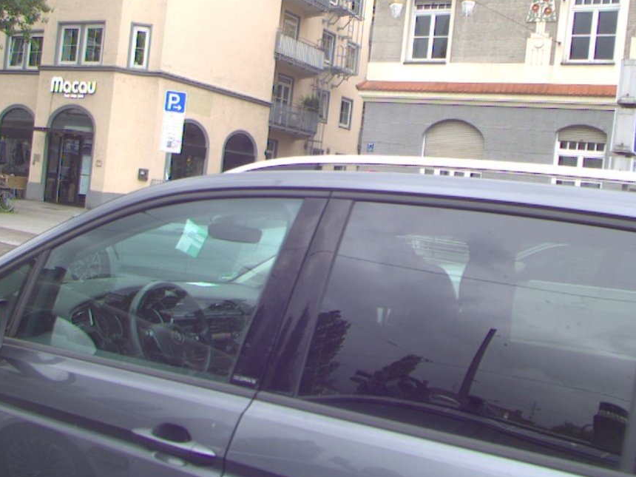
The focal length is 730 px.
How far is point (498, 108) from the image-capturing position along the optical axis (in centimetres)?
2017

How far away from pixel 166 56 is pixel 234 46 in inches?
158

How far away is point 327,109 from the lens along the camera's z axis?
39141 millimetres

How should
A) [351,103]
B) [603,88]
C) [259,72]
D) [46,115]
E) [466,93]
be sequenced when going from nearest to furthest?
[603,88] → [466,93] → [46,115] → [259,72] → [351,103]

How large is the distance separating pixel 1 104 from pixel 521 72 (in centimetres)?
2289

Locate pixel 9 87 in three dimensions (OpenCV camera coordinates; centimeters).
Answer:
(-1346, -633, 3154)

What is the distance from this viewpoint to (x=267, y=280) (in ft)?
11.2

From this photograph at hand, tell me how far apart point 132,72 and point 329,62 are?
46.9 ft

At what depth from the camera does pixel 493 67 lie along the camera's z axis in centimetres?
2020

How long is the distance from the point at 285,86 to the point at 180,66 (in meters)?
8.93

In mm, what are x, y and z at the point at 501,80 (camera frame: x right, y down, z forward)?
(5097, -4224, 20094)

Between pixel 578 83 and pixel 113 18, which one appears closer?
pixel 578 83

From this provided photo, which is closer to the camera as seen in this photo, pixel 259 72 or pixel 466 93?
pixel 466 93

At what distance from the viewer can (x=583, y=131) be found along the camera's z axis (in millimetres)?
19196

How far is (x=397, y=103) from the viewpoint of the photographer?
857 inches

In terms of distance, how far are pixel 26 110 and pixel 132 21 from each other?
7136mm

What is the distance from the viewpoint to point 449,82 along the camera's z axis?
2085 centimetres

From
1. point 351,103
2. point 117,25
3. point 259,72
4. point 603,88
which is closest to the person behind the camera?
point 603,88

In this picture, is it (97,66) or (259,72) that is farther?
(259,72)

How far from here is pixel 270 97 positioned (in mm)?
32673

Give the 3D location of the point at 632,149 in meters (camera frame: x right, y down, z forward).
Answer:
(5.20, -1.42, 12.01)

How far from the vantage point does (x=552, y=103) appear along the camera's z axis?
1934cm

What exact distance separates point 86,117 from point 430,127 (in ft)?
45.3
